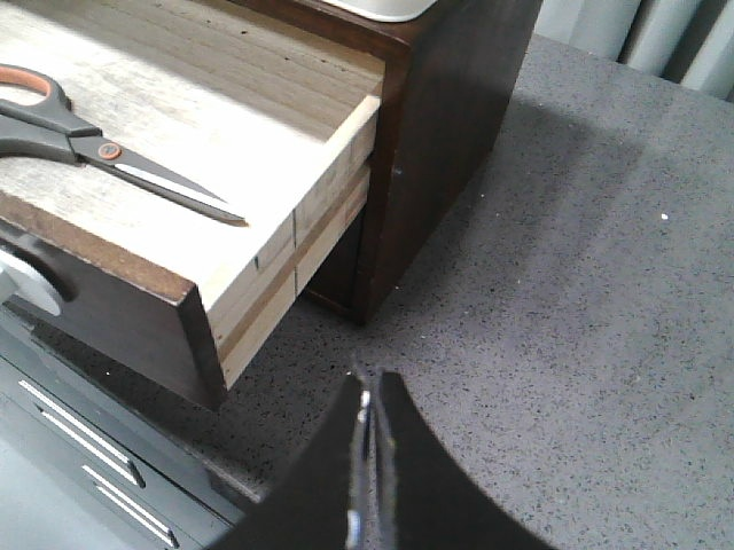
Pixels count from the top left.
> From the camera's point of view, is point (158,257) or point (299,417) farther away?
Point (299,417), by depth.
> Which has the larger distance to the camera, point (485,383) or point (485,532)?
Point (485,383), I'd say.
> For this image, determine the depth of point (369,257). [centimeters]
32.4 centimeters.
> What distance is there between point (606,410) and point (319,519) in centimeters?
Somewhere around 33.6 centimeters.
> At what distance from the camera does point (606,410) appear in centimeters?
I'd estimate 35.8 centimeters.
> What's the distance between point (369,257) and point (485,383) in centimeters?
Estimated: 11.7 centimeters.
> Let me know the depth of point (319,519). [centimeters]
6.7 centimeters from the camera.
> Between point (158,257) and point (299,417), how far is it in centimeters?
13.5 centimeters or so.
